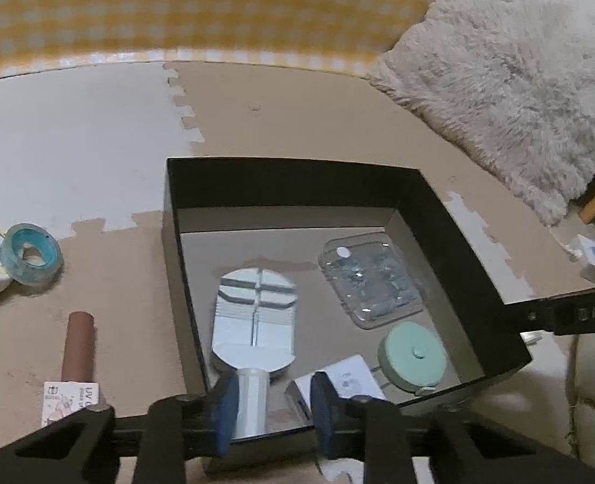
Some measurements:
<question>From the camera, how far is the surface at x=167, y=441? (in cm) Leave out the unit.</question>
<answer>7.5</answer>
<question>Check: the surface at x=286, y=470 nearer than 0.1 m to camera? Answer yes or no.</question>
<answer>no</answer>
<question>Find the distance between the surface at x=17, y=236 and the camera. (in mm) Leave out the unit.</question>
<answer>218</answer>
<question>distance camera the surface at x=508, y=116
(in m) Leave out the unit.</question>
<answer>0.476</answer>
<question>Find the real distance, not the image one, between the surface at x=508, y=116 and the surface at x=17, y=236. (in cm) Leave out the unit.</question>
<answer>56.0</answer>
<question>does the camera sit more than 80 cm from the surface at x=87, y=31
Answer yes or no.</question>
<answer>no</answer>
